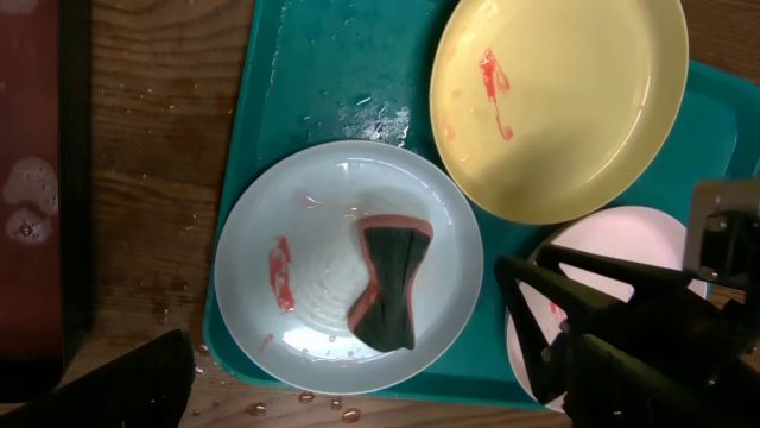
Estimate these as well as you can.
For the plate at column 347, row 180 versus the turquoise tray at column 339, row 64 in the camera frame, the vertical direction is down.
In image coordinates, the plate at column 347, row 180 lies on the following side of the gripper: left.
Sideways direction for the turquoise tray at column 339, row 64 to reach alignment with the gripper, in image terms: right.
the on-screen vertical direction for getting the turquoise tray at column 339, row 64 to the sponge is down
